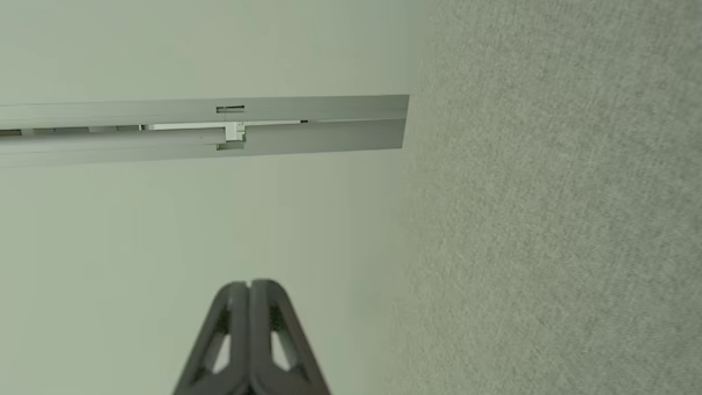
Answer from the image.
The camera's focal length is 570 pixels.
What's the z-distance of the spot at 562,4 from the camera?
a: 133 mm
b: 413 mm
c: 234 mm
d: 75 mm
c
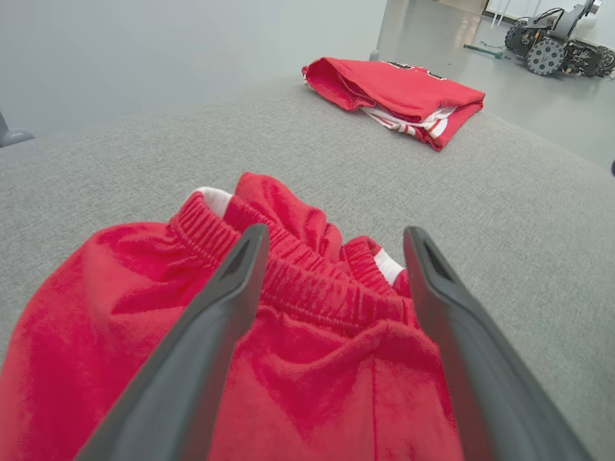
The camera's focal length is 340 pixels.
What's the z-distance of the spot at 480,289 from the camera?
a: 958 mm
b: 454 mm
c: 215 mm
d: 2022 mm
c
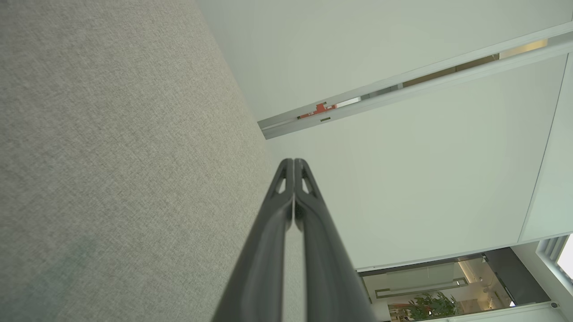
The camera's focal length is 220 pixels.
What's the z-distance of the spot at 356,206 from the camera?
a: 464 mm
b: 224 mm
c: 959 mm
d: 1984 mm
c
